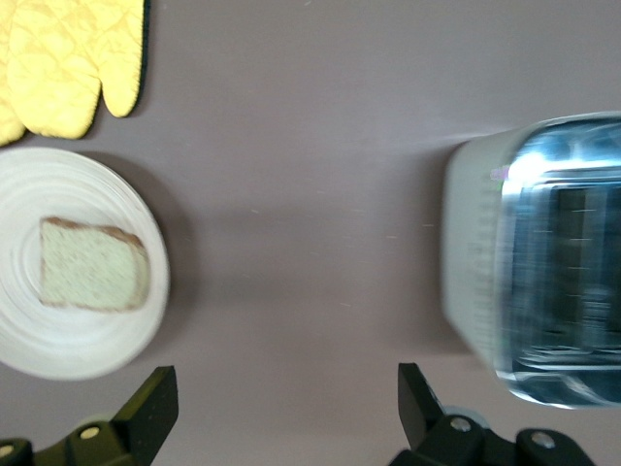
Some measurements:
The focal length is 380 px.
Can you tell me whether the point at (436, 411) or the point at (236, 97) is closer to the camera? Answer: the point at (436, 411)
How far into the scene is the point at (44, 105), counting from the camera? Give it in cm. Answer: 46.1 cm
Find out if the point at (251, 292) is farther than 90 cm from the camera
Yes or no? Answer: no
